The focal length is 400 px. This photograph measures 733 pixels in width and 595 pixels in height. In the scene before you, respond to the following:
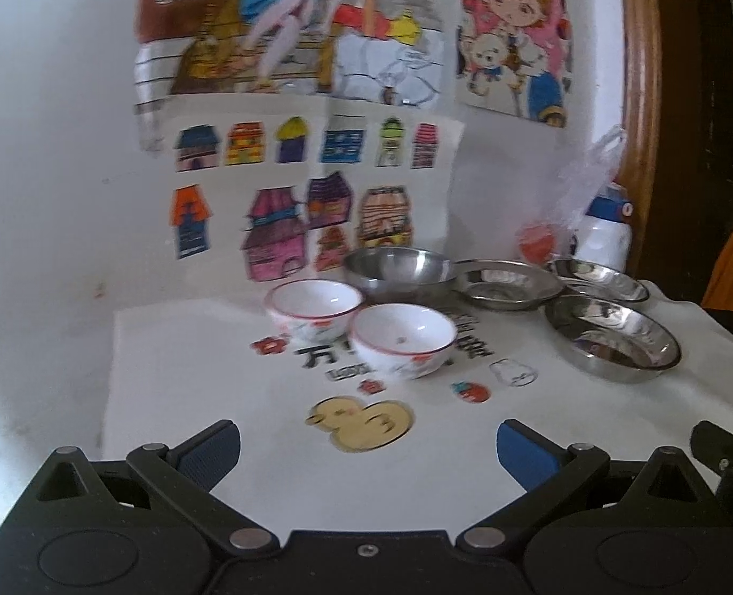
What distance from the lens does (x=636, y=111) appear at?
1.731ft

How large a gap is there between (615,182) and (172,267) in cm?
72.1

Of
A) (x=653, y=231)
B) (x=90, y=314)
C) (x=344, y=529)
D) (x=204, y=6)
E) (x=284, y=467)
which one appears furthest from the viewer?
(x=653, y=231)

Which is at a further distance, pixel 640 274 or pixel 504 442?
pixel 640 274

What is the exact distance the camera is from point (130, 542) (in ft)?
0.158

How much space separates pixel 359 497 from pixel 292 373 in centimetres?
13.6

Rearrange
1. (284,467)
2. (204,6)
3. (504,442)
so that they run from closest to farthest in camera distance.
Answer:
(504,442) → (284,467) → (204,6)

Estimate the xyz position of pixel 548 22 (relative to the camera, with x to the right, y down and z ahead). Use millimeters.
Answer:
(301, -469, 500)

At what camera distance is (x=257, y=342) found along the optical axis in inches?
14.25

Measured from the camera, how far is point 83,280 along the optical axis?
0.370 meters

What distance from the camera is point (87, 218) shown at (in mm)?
350

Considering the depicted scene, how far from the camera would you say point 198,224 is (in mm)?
415

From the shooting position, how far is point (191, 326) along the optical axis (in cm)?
38.2

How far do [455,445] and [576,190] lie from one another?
0.450m

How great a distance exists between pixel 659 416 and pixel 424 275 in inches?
11.43

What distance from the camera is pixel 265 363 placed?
0.330 meters

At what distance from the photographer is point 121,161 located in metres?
0.348

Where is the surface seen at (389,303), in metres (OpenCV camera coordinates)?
(0.022, 0.006, 0.381)

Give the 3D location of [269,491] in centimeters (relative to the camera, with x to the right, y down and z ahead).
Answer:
(-5.6, 11.1, 20.5)

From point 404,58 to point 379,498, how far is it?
481mm

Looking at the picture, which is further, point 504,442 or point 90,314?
point 90,314

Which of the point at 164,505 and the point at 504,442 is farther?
the point at 504,442

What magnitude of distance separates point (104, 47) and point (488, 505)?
0.523 meters
